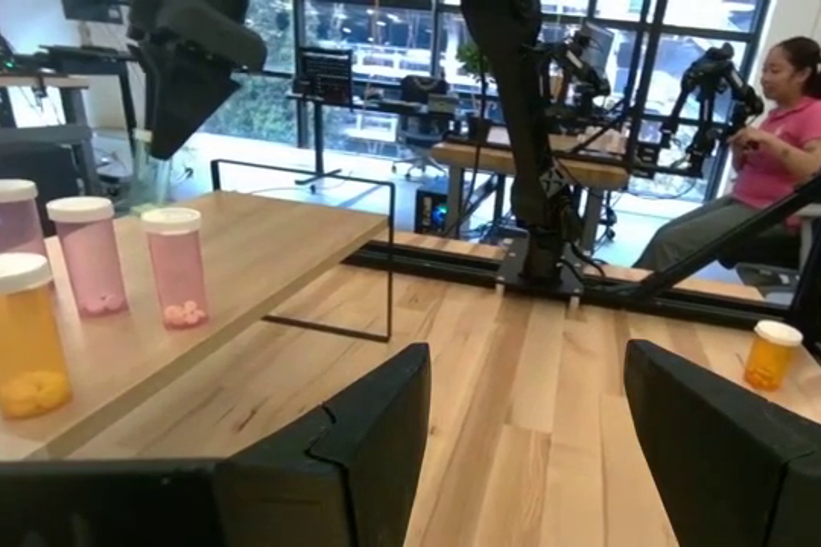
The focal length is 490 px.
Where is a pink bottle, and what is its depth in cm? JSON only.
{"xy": [79, 215], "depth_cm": 25.1}
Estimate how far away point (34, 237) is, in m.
0.279
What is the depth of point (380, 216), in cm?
50.1
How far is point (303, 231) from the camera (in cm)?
43.4
